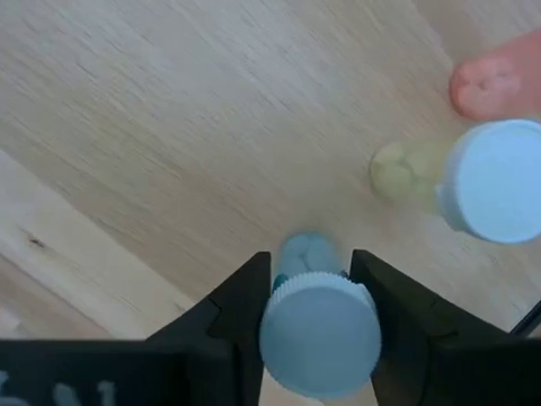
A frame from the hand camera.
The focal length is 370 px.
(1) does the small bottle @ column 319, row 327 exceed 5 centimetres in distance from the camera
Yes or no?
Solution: Yes.
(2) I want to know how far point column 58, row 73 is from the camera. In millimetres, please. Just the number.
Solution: 124
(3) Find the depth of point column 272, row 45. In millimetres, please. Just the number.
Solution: 126
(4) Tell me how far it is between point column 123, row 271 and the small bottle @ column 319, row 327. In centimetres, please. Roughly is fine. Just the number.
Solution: 25
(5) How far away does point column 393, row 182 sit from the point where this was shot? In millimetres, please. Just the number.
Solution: 124
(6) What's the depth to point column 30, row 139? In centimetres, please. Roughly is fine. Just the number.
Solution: 13
